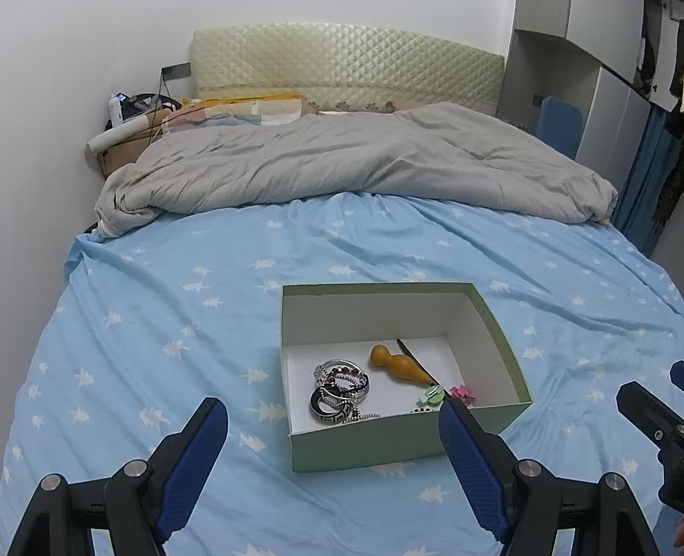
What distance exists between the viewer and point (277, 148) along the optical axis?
940 mm

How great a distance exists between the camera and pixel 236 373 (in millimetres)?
391

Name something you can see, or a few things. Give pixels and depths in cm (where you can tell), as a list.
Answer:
- small green clip (432, 395): 38.3 cm
- pink clip (463, 395)
- amber gourd-shaped pendant (395, 364): 40.5 cm
- pale green open box (366, 453): 28.5 cm
- bunched grey duvet (339, 163): 75.3 cm

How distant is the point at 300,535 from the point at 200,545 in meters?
0.10

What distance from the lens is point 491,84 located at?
1614 millimetres

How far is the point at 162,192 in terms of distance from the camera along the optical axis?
636 mm

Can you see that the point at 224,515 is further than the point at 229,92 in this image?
No

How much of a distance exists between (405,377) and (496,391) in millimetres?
119

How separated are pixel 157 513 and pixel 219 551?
0.900ft

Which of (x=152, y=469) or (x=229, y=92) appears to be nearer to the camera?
(x=152, y=469)

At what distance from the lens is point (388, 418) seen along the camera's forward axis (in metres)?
0.25

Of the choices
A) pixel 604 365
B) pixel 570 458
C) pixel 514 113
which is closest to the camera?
pixel 570 458

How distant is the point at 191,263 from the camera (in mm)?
557

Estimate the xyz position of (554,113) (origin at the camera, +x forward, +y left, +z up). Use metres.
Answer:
(1.351, -1.151, 0.932)

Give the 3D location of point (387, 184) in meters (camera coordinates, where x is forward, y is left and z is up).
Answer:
(0.779, -0.112, 0.231)

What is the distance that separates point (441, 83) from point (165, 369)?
191.9 centimetres

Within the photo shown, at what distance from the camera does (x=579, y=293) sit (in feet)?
1.95

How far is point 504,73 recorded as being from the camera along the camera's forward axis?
61.83 inches
